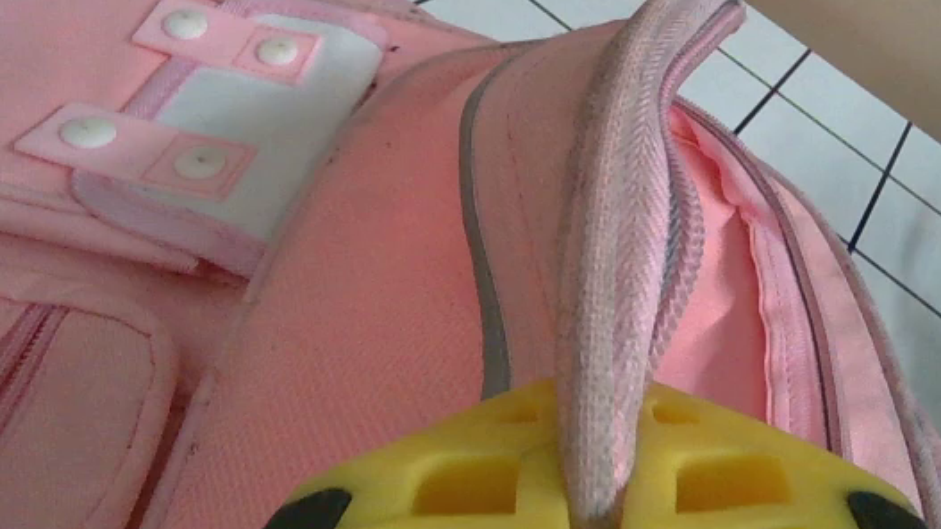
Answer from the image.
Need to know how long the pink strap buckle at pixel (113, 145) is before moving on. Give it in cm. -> 6.3 cm
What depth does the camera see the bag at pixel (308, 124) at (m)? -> 0.244 m
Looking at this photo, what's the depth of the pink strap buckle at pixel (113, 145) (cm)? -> 22.2 cm
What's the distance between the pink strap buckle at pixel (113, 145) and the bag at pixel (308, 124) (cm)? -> 5.9 cm
